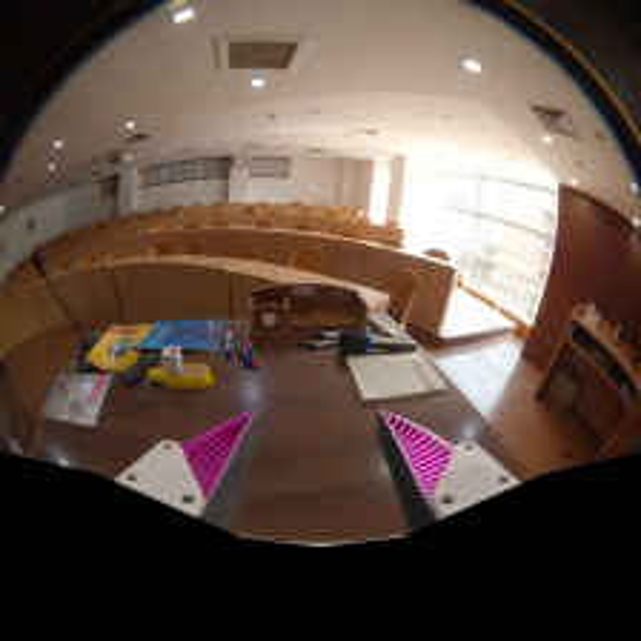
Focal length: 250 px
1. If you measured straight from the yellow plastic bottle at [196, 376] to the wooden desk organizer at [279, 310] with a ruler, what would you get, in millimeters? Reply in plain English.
About 342mm, straight-line.
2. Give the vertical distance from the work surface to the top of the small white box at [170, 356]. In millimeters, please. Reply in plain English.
Its top is 101mm up.
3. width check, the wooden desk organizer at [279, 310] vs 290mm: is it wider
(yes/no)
no
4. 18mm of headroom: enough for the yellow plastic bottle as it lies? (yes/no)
no
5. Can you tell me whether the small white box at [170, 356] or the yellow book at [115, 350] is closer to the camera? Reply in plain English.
The small white box is closer to the camera.
